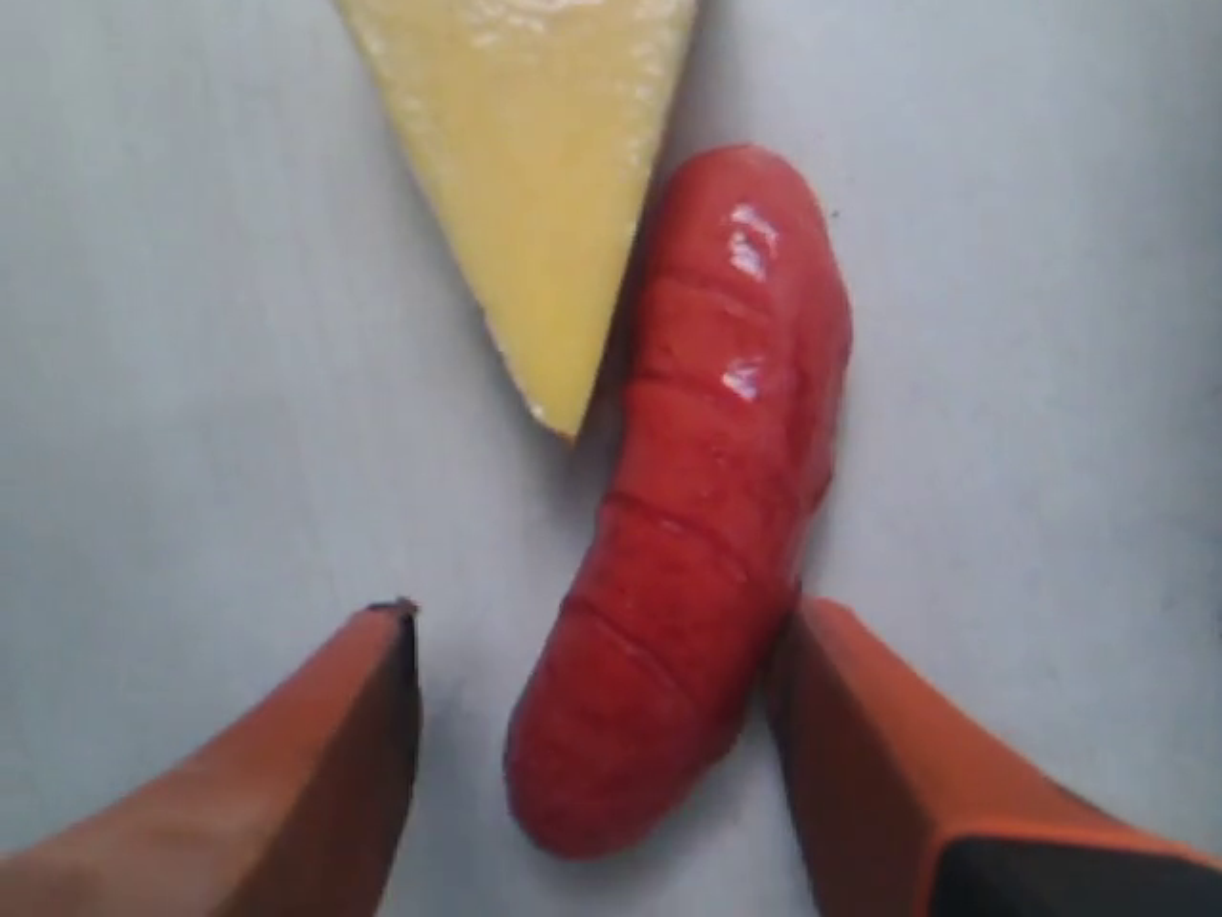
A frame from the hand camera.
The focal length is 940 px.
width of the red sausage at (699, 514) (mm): 25
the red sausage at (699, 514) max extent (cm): 8.9
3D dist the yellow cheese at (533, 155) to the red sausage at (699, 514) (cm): 4.4
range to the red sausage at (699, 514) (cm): 10.9
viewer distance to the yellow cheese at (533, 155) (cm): 10.1
